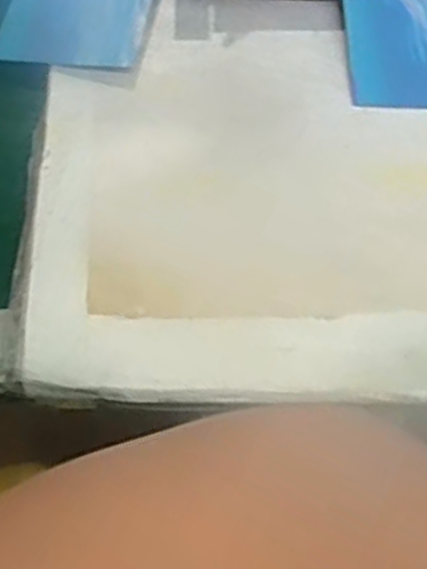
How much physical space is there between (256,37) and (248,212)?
0.173 m

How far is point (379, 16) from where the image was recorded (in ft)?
2.169

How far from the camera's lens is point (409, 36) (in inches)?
25.62

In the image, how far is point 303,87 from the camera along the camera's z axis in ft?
2.096

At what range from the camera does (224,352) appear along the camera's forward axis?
0.505 meters

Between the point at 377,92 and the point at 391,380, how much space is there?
253mm

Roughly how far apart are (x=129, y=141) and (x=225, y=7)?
174mm

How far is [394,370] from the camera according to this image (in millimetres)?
514

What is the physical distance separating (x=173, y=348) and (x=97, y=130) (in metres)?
0.196

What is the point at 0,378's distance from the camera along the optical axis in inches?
19.55

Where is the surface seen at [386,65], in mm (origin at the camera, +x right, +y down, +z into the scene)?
(144, -183, 644)

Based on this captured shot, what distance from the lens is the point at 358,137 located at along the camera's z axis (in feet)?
2.049

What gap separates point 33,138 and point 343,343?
0.919 ft

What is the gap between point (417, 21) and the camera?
2.152 feet

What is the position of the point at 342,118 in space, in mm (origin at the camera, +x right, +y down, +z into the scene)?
(105, -135, 630)

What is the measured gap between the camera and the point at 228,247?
0.585m

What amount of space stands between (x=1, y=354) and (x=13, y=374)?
0.053 feet

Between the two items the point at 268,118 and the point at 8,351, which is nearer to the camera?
the point at 8,351

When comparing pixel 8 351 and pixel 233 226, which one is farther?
pixel 233 226

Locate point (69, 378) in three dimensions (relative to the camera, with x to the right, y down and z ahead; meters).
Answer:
(-0.091, 0.058, 0.492)
